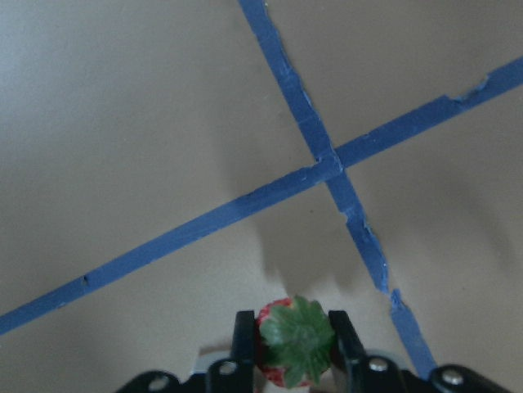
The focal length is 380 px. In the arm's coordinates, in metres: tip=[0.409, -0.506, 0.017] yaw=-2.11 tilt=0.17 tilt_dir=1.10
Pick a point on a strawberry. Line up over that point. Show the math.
Strawberry: at (295, 335)
Where the gripper would land: (291, 334)
Offset right in the image ≈ 0.004 m
Offset up in the image ≈ 0.013 m
Image right, in the arm's axes = (cos(yaw), sin(yaw)) = (cos(-2.11), sin(-2.11)) = (-0.513, -0.858)
Image up, in the arm's axes = (-sin(yaw), cos(yaw)) = (0.858, -0.513)
Move = offset right · image right + offset up · image up = 0.004 · (-0.513, -0.858) + 0.013 · (0.858, -0.513) = (0.009, -0.010) m
Goal = tip + move = (0.409, -0.506) + (0.009, -0.010) = (0.418, -0.516) m
Length of the move = √(0.009² + (-0.010)²) = 0.013 m
Already lined up (within 0.02 m)? 0.013 < 0.02, so yes
